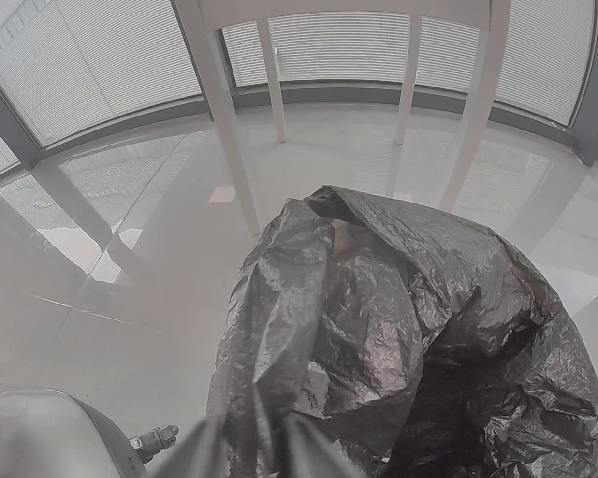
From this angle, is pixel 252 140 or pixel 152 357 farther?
pixel 252 140

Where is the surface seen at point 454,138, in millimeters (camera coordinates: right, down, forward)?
(489, -321, 730)

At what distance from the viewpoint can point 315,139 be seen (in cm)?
72.8

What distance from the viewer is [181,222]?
541 mm

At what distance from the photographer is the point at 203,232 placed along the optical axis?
0.512 metres

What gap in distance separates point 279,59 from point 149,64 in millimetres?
539

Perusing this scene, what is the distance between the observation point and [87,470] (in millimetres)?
76

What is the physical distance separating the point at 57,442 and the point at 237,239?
430mm

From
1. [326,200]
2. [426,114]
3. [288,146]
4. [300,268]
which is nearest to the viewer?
[300,268]

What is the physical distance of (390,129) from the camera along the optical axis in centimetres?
76.0

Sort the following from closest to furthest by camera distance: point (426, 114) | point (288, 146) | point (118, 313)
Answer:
point (118, 313)
point (288, 146)
point (426, 114)

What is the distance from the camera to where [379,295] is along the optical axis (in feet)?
0.335

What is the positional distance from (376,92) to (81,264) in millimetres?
1072

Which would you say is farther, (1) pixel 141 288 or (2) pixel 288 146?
(2) pixel 288 146

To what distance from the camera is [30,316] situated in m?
0.379

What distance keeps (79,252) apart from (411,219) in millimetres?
744

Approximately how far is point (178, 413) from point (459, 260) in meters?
0.381

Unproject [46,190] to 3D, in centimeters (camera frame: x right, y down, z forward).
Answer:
(-113.4, -29.1, 79.9)

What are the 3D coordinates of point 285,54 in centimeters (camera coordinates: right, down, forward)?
(-2.2, -69.3, 85.5)

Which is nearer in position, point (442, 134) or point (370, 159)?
point (370, 159)

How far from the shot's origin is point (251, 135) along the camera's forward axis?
0.782 meters

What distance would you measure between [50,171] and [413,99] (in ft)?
5.631

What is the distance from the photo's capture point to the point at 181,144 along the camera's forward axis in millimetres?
813
